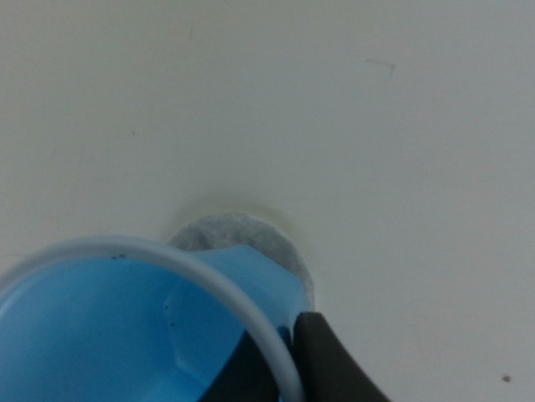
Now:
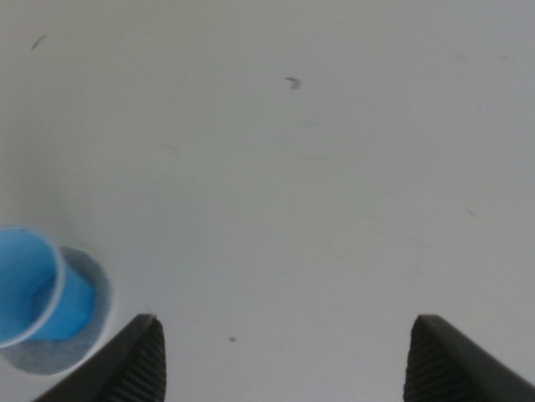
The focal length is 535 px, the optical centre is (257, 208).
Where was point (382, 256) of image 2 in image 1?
out of view
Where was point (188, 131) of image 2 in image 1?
[433, 14]
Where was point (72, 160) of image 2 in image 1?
[245, 66]
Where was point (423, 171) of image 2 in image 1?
out of view
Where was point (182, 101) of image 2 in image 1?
out of view
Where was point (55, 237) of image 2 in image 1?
[223, 187]
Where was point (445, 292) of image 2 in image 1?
out of view
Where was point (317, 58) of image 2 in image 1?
out of view
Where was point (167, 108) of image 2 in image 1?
out of view
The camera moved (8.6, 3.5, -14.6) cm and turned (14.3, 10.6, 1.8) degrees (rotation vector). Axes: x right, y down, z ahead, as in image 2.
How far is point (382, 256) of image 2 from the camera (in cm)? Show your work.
Same point in image 1: out of view, so can't triangulate
Depth ~ 37.7 cm
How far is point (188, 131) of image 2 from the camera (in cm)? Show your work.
Same point in image 1: (433, 14)
Lens distortion: small
Corrected for the turn = (433, 14) rotated by (-14.3, -10.6, -1.8) degrees = (318, 157)
Parallax in x = 318 - 188 = 130 px
Pixels from centre = 318 - 257 = 61 px
Depth = (focal length * move right - pixels from centre * move ahead) / parallax = (535 * 8.6 - 61 * (-14.6)) / 130 = (4601 - (-890.6)) / 130 = 5491.6 / 130 = 42.2 cm
